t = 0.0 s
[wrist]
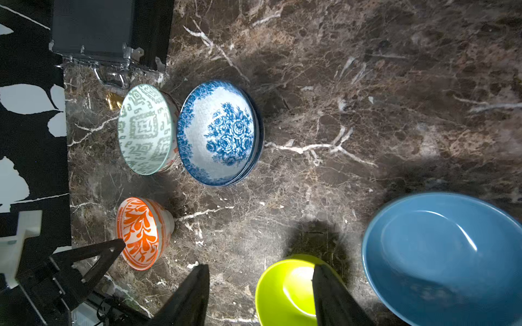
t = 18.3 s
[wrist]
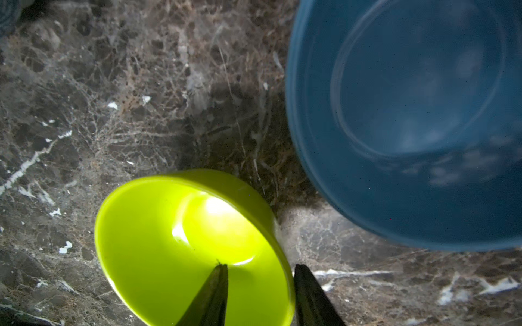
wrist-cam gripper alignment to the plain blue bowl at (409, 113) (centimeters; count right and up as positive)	(7.6, 6.9)
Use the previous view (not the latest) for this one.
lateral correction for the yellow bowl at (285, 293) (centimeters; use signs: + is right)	3.5
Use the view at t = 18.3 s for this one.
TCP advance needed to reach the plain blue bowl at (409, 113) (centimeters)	3.2
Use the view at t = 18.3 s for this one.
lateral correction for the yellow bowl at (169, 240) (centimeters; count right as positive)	-6.5
